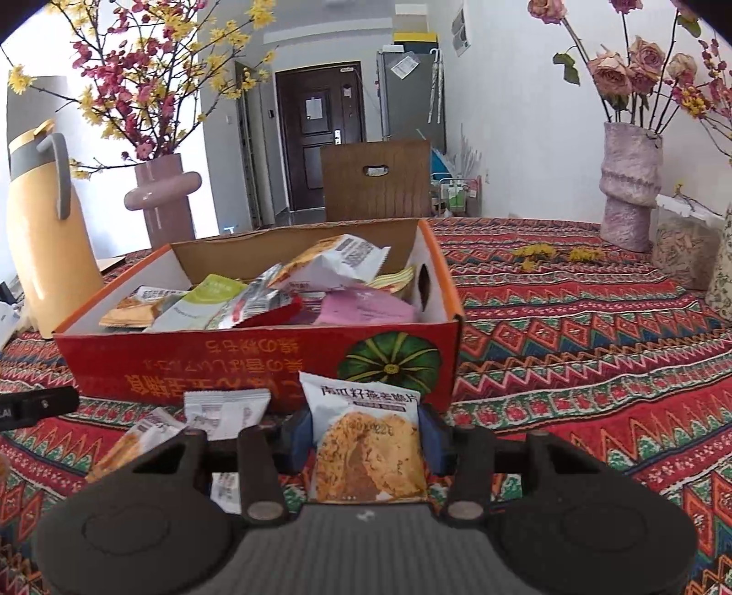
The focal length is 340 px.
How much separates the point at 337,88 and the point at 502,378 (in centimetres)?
485.9

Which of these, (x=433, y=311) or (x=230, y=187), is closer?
(x=433, y=311)

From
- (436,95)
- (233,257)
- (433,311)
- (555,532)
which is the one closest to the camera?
(555,532)

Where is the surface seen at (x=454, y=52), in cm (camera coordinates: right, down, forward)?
(64.5, -205.3, 183.1)

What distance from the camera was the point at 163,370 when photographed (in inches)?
7.90

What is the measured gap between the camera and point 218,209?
2.640 metres

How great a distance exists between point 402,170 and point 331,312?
1052 millimetres

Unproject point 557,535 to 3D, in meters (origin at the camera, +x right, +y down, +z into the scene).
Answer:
(0.032, 0.035, 0.043)

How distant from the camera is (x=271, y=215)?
371.7cm

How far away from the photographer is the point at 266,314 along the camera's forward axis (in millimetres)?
201

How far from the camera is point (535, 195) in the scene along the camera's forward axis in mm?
1170

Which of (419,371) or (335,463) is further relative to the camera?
(419,371)

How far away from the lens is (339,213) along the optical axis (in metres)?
1.178

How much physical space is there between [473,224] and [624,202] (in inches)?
12.12

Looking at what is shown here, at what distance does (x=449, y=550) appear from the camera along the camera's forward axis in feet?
0.149

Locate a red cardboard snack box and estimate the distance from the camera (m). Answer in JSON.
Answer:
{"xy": [256, 357], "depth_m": 0.189}

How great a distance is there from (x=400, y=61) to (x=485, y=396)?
10.332 ft

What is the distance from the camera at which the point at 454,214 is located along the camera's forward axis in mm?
1880
